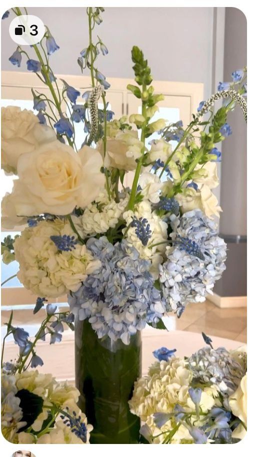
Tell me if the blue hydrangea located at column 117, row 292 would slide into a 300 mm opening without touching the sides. yes
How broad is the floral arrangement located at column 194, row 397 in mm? about 201 mm
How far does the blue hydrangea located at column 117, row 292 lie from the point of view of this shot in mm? about 994 mm
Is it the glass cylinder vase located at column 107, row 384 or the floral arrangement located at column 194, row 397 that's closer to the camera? the floral arrangement
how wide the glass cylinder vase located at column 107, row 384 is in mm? about 121 mm
